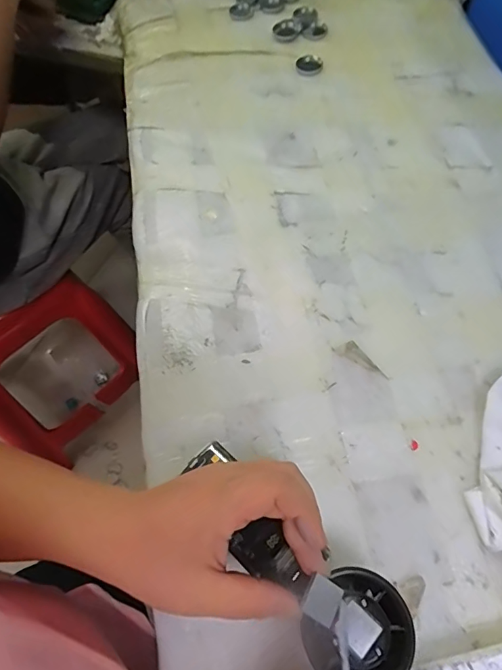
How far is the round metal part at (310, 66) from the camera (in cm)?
53.9
